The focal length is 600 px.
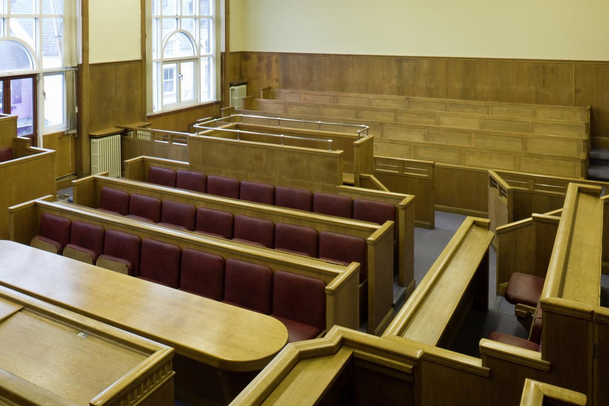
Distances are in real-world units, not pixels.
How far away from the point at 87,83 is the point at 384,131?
3.66m

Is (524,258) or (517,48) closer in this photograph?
(524,258)

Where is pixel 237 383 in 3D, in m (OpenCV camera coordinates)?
(-0.29, 0.78, 2.56)

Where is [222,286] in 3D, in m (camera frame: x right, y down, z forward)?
(-0.45, 0.46, 3.30)

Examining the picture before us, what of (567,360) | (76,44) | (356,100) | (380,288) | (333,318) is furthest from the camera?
(356,100)

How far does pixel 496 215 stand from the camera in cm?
513

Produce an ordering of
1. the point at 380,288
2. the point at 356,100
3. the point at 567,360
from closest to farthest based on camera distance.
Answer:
the point at 567,360 → the point at 380,288 → the point at 356,100

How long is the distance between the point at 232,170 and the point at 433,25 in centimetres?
467

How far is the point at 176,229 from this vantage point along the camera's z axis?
393 centimetres

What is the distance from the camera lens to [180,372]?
2.89 meters

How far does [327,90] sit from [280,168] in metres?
4.72

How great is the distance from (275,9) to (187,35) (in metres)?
1.58

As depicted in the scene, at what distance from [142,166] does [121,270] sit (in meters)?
2.13

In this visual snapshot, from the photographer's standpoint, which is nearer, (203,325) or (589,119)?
(203,325)

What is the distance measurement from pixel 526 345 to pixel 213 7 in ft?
27.0

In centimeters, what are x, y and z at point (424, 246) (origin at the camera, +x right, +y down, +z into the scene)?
(104, 38, 527)

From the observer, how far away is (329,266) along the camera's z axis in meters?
3.09

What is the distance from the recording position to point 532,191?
4.87 meters

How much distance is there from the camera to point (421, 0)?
28.6 ft

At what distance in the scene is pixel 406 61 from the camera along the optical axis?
29.5ft

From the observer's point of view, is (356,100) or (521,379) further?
(356,100)

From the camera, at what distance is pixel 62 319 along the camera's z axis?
2.12 metres

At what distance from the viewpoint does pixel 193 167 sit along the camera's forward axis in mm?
5619
